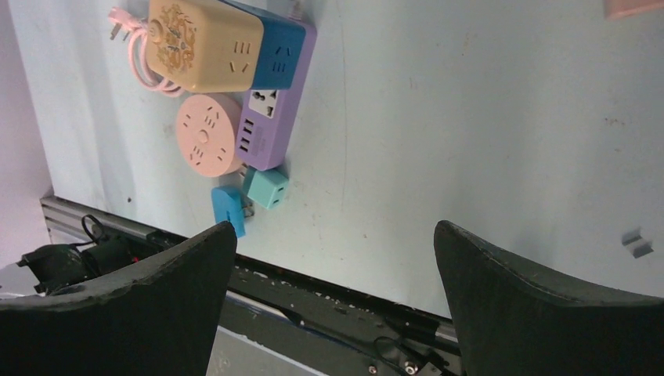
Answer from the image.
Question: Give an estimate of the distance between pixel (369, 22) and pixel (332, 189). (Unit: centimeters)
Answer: Around 17.1 cm.

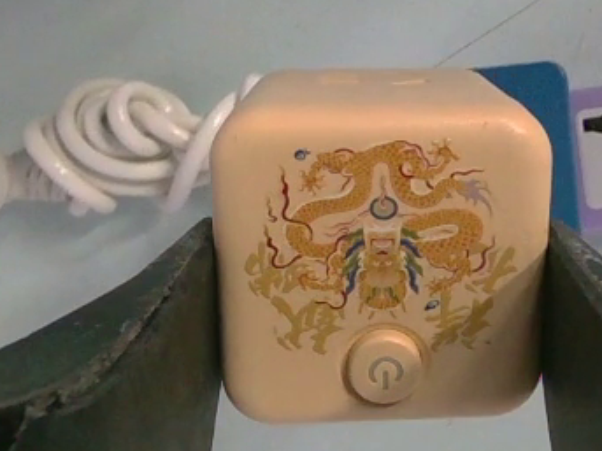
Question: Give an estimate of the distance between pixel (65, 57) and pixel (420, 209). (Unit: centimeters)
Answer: Around 26.4 cm.

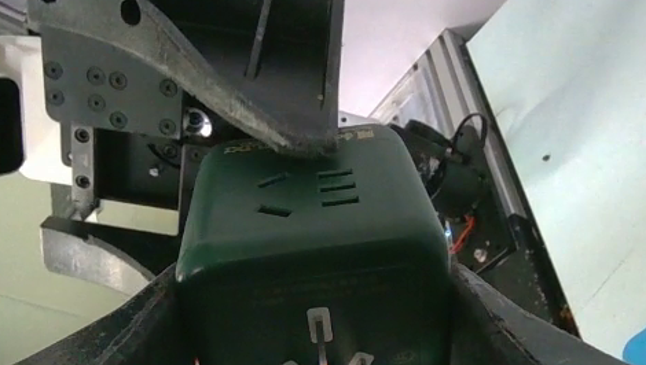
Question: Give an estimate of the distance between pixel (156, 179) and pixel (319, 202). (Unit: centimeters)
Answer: Around 13.5 cm.

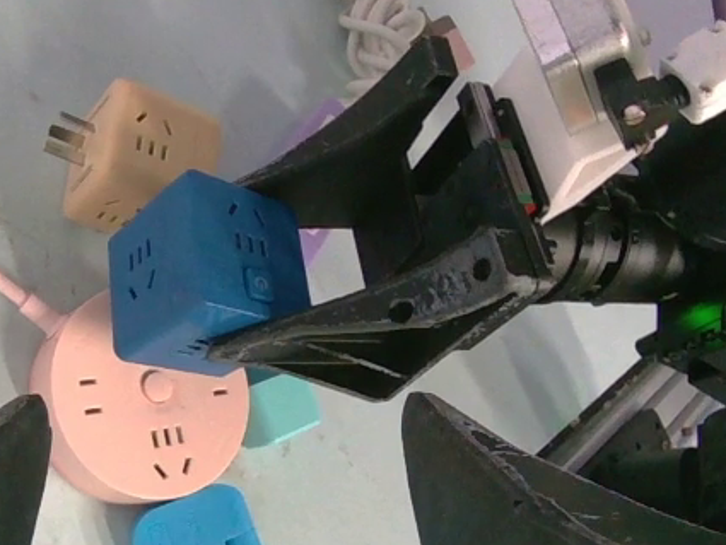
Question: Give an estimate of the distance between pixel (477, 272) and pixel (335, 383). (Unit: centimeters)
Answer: Around 8.2 cm.

